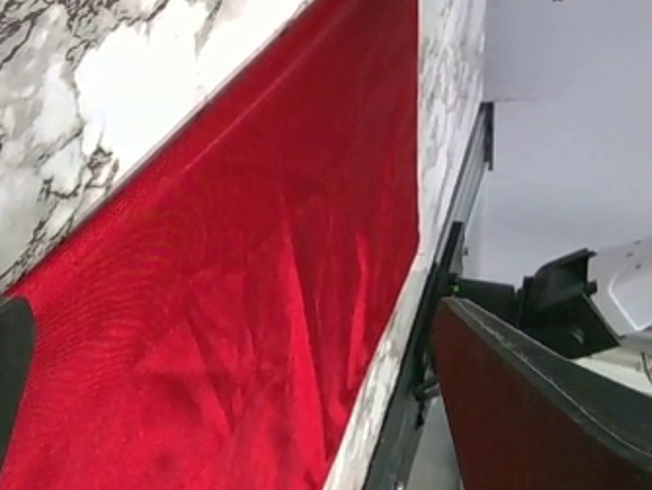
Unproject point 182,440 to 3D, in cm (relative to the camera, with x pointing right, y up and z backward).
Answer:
(-4.4, -6.0, -23.2)

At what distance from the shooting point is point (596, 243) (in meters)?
1.019

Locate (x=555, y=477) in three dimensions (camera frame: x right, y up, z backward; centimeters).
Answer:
(2.7, -2.7, -9.4)

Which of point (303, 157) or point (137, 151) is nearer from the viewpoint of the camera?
point (137, 151)

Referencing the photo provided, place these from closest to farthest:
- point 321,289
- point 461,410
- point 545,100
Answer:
point 461,410 < point 321,289 < point 545,100

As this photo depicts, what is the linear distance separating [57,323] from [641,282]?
54.8cm

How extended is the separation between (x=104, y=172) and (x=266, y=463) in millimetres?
175

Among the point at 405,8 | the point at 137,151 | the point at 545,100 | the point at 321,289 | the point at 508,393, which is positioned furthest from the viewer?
the point at 545,100

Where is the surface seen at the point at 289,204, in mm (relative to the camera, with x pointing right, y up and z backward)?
(-14, 16, -298)

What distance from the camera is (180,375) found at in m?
0.225

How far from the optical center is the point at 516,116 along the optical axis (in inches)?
36.43

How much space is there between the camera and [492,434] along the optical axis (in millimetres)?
117

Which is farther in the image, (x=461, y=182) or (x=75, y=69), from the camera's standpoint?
(x=461, y=182)

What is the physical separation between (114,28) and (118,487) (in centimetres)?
11.7

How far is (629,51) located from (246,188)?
2.344 feet

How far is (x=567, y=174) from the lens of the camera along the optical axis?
964mm

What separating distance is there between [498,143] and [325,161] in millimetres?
659

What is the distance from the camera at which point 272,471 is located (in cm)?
32.0

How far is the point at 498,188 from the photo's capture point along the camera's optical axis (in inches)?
39.16

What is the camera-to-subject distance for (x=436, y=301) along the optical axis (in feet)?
2.285

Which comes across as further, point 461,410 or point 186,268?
point 186,268

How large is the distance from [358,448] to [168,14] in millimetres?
351

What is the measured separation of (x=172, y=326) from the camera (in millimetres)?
217
